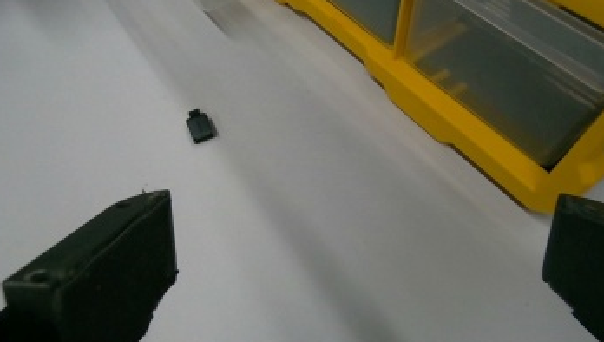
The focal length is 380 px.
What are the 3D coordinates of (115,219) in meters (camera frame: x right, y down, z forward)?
(-0.036, 0.010, 0.076)

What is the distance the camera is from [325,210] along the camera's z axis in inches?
8.73

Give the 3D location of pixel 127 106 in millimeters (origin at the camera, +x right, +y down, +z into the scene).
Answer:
(-126, -46, 279)

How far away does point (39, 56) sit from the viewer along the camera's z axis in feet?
1.04

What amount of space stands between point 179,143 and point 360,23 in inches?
5.98

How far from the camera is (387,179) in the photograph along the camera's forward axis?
230 mm

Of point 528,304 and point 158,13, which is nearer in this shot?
point 528,304

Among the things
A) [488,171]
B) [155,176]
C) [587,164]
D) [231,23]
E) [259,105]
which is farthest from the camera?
[231,23]

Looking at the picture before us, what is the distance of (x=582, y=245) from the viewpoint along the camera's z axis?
0.248ft

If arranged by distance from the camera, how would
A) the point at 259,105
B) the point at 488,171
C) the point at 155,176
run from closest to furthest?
the point at 488,171 < the point at 155,176 < the point at 259,105

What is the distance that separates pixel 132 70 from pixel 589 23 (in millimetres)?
291

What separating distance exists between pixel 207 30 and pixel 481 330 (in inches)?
11.57

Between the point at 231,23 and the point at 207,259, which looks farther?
the point at 231,23

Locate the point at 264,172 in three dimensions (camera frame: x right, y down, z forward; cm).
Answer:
(-2.3, 0.1, 24.0)

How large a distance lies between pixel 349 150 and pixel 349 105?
3.9 centimetres

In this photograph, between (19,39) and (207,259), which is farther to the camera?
(19,39)

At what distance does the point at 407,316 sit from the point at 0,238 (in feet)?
0.77

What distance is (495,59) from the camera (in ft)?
0.62

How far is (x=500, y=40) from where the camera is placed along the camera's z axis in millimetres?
182

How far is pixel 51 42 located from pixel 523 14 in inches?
13.76

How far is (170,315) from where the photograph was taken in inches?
7.74

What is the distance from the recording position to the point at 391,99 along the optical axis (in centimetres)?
26.2

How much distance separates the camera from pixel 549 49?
149 mm
